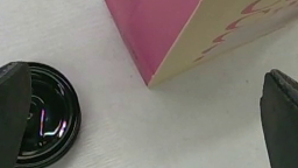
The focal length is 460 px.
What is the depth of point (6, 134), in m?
0.128
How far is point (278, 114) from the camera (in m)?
0.125
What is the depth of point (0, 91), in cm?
12.3
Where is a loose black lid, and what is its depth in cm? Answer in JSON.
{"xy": [42, 114], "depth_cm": 40.3}
